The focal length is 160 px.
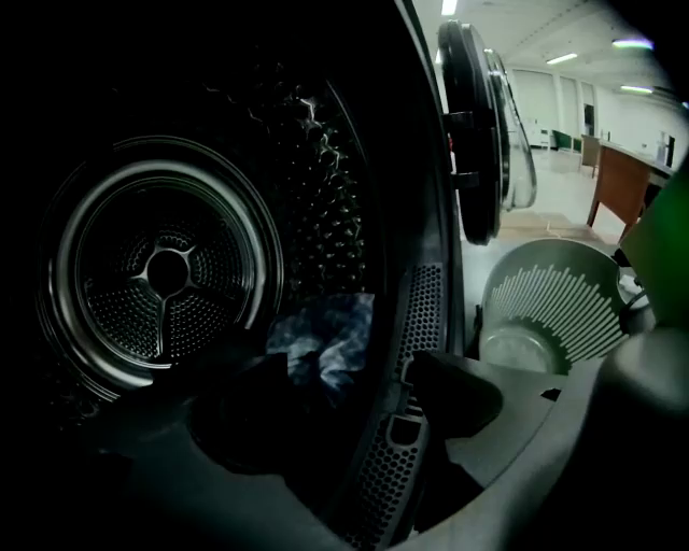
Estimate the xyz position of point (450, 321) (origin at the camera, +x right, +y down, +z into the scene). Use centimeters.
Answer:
(11.5, 5.2, 16.2)

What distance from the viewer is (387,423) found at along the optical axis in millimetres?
102

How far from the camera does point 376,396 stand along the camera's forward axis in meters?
0.120

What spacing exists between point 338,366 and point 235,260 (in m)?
0.373

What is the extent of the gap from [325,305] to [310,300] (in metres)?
0.049

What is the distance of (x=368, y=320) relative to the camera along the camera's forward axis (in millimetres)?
233

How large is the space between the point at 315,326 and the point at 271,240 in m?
0.295

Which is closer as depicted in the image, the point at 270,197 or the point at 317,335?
the point at 317,335

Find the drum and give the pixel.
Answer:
(162, 269)

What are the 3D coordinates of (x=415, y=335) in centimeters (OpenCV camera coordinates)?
(6.7, 6.1, 15.1)

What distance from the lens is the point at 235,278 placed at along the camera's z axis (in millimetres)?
372

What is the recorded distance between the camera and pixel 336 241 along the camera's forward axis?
354 millimetres

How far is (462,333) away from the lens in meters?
0.186

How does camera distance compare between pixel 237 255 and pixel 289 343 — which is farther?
pixel 237 255

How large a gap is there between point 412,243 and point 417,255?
0.016 meters

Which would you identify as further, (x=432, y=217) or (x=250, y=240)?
(x=250, y=240)

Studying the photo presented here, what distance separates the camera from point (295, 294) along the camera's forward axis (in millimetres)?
448

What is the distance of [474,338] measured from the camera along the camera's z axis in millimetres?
172
